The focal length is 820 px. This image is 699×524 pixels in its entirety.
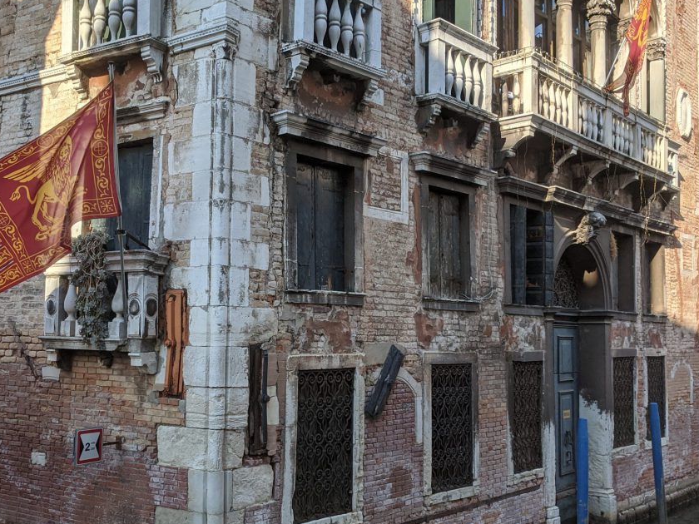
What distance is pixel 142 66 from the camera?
26.0ft

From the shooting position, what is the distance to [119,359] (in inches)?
302

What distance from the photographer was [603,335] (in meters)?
13.2

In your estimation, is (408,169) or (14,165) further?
(408,169)

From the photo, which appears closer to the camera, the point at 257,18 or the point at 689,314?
the point at 257,18

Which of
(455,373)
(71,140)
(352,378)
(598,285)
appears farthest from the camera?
(598,285)

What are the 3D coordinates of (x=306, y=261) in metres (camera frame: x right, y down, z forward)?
(-0.44, 0.00, 8.31)

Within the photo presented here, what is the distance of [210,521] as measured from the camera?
6933 mm

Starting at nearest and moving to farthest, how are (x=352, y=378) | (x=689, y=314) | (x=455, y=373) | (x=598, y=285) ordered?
(x=352, y=378) → (x=455, y=373) → (x=598, y=285) → (x=689, y=314)

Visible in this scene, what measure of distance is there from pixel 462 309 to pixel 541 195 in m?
2.52

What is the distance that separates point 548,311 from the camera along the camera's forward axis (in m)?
11.8

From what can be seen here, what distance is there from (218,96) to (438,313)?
3.87m

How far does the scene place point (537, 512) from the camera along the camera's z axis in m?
11.2

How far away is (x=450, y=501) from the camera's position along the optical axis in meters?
9.58

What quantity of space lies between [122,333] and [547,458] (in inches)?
262

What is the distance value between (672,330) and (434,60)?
8.63 metres

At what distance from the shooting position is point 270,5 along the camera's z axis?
7.92 metres

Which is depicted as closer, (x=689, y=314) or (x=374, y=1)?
(x=374, y=1)

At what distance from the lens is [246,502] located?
7219mm

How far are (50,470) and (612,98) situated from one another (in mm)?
9773

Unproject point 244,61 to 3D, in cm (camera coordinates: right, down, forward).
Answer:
(-96, -182, 757)

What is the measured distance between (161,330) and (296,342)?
4.30 ft

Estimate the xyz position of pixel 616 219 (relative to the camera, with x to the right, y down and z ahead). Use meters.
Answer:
(4.34, -0.69, 13.77)
